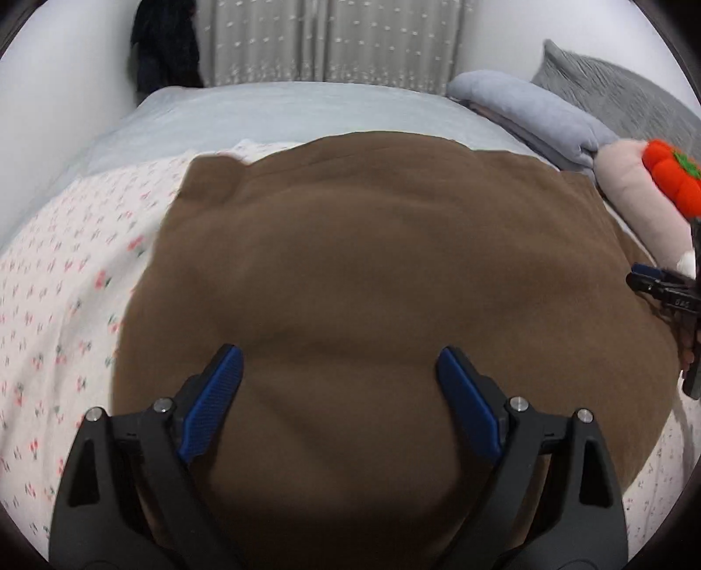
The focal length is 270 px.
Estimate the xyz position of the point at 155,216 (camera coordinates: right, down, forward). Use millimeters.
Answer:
(-184, -66, 216)

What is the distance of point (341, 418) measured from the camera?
3.71 inches

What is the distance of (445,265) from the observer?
13.1 cm

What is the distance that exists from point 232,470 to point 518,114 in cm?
103.7

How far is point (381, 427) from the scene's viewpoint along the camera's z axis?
9.2cm

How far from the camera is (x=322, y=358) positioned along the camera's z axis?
0.359 ft

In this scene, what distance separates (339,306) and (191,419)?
7.7 centimetres

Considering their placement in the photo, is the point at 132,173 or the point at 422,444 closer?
the point at 422,444

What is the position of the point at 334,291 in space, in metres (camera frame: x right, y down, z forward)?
(-0.003, 0.004, 0.122)

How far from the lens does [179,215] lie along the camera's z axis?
0.162m

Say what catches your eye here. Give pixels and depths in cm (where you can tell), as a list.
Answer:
- pink plush (639, 193)
- folded grey blanket (534, 114): 55.5 cm
- orange pumpkin toy (674, 179)
- grey pillow (614, 97)
- large brown garment (372, 272): 12.7 cm
- cherry-print cloth (65, 280)

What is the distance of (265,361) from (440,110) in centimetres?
95.1

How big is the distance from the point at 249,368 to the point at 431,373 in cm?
7.9

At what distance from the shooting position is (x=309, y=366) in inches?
4.24

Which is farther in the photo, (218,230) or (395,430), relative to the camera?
(218,230)

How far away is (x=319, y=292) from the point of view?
0.122 meters

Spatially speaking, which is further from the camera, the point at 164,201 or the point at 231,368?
the point at 164,201

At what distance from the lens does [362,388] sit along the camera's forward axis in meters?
0.102
